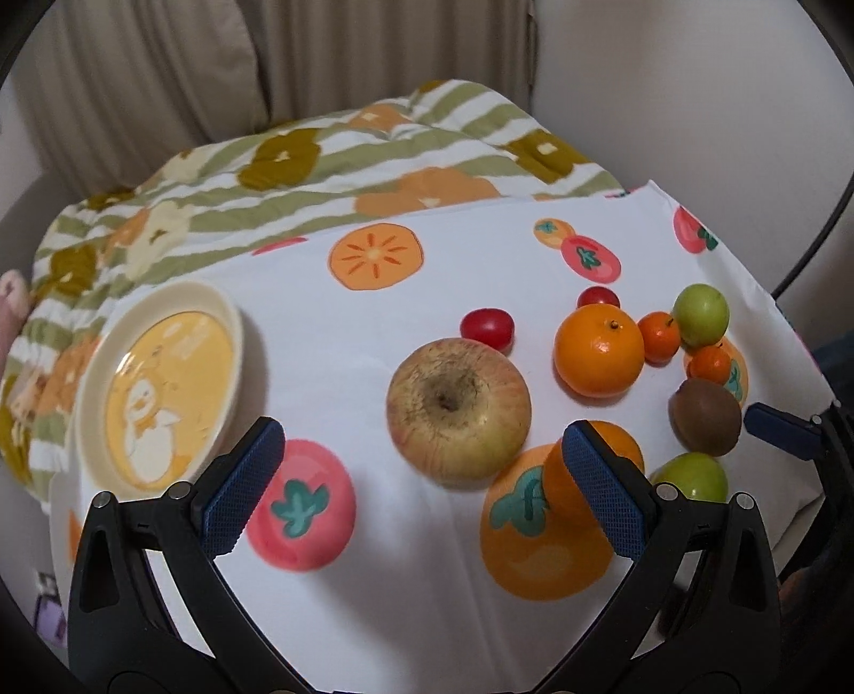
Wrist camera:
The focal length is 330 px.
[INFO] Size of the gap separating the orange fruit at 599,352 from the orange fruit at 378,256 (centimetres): 12.7
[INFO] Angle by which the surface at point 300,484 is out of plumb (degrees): 90
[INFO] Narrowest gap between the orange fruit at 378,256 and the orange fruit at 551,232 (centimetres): 11.0
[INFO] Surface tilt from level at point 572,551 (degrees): 1
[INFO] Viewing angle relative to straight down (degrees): 31
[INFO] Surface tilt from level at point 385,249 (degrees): 1
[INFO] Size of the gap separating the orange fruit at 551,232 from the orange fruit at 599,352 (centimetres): 11.2
